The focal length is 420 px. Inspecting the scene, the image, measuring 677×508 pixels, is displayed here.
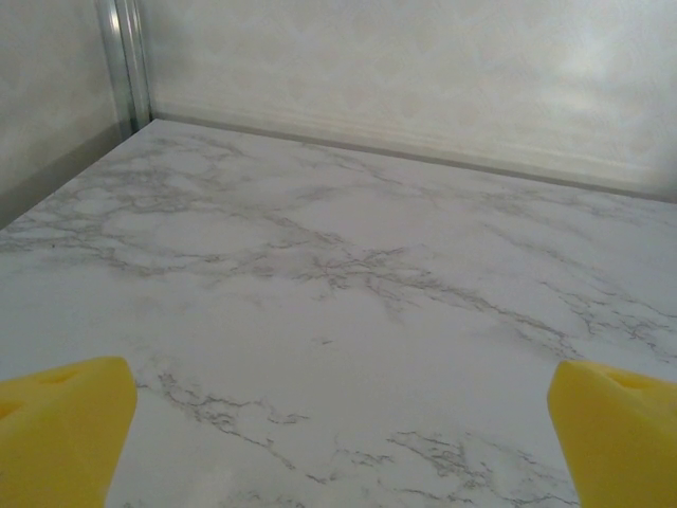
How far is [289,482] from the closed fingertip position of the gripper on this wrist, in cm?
11.4

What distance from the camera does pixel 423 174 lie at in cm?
43.9

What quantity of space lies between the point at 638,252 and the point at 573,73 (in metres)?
0.19

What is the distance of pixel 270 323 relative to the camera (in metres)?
0.25

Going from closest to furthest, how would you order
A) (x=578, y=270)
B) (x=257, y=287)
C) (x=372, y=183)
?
(x=257, y=287) < (x=578, y=270) < (x=372, y=183)

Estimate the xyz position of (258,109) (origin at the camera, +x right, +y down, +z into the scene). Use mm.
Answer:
(-91, -164, 477)

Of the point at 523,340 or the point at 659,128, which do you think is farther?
the point at 659,128

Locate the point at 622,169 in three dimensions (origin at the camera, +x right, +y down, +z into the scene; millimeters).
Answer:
(319, -92, 458)

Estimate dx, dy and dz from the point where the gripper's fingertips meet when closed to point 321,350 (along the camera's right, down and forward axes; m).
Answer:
(-0.010, 0.027, 0.145)

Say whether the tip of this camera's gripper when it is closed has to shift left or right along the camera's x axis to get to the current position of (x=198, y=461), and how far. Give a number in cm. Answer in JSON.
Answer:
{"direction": "left", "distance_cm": 6.3}

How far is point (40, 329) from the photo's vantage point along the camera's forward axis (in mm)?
229

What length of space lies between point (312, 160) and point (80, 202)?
0.22 metres

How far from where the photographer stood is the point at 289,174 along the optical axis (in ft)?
1.33

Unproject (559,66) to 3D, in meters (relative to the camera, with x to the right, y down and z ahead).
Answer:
(0.220, -0.184, 0.406)

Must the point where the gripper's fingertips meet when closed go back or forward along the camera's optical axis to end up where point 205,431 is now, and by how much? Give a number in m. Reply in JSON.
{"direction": "forward", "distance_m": 0.100}

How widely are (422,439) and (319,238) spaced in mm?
169

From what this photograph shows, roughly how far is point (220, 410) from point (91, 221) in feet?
0.64

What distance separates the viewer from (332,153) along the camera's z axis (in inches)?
17.78

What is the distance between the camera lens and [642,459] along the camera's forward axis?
0.07m

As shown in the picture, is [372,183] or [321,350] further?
[372,183]

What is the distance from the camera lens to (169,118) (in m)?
0.50

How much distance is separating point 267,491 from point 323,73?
39.7cm

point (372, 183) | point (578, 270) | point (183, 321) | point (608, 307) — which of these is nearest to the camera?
point (183, 321)

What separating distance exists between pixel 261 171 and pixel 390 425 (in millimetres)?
274

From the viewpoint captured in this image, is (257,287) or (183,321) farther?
(257,287)

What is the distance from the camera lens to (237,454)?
18.8 cm

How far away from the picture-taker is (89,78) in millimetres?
411
